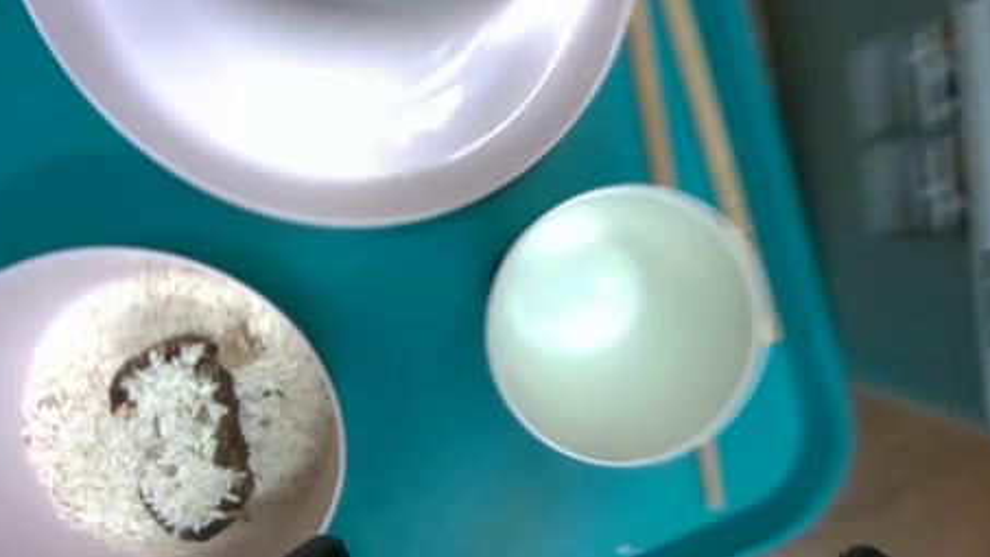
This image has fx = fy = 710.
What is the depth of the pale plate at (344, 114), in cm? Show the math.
Real size ≈ 16.8 cm
Edges: (73, 77), (602, 77)
Size in pixels = 602 - 73 = 529 px
Depth = focal length * real size / size in pixels = 710 * 16.8 / 529 = 22.5 cm
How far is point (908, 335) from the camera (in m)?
0.244
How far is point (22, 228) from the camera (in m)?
0.233
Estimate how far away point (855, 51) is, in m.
0.234
